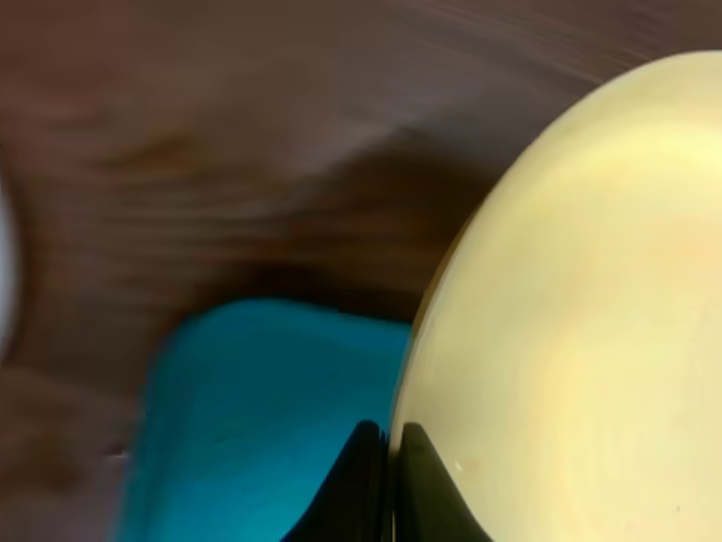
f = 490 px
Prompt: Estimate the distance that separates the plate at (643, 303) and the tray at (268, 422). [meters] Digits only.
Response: 0.183

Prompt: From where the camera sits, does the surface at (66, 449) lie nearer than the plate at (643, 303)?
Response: No

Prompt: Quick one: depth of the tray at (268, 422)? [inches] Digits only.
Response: 9.4

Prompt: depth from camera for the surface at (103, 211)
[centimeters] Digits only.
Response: 22.3

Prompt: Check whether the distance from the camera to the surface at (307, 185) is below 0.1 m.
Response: No

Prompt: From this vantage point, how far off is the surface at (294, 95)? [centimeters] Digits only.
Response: 22.9

